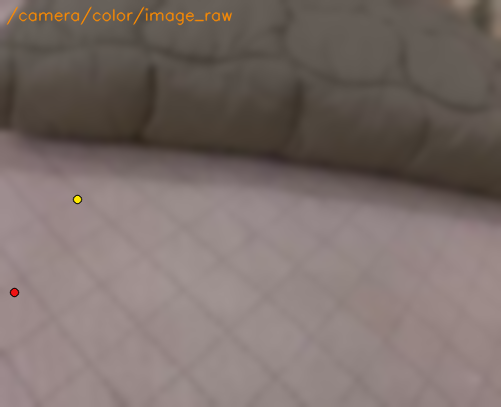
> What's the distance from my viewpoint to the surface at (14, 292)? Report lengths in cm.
21.9 cm
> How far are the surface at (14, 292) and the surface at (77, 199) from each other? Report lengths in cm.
8.6 cm
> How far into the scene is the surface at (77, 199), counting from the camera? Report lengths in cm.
28.4 cm
